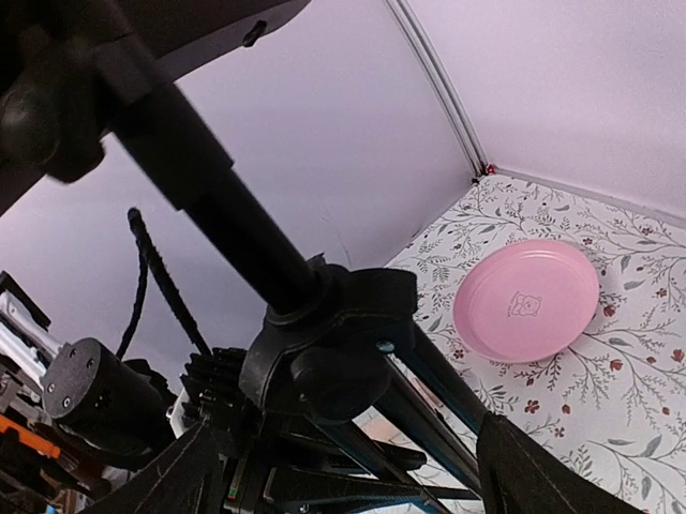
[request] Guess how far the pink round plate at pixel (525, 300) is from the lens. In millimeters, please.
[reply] 439
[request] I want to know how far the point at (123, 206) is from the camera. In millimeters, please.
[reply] 540
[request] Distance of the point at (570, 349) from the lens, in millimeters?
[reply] 356
